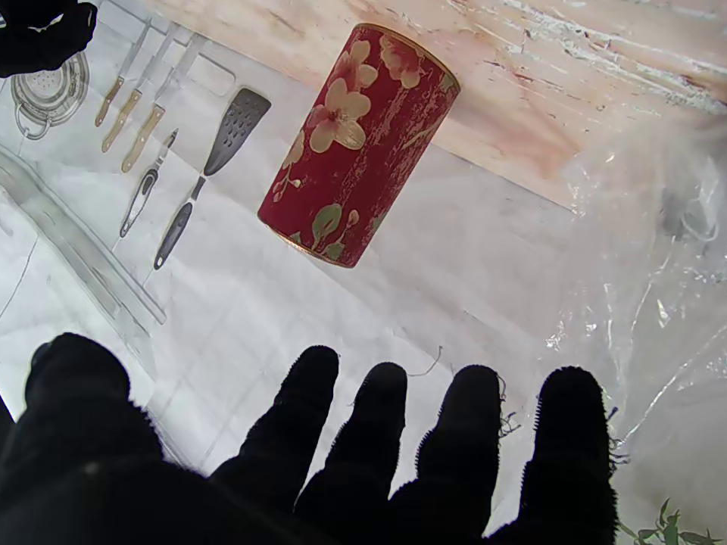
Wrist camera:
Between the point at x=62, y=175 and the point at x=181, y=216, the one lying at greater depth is the point at x=62, y=175.
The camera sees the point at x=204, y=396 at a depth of 0.65 meters.
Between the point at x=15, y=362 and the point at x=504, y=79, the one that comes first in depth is the point at x=504, y=79.
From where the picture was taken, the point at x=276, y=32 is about 0.46 meters away.
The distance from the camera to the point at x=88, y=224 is 0.79 meters.
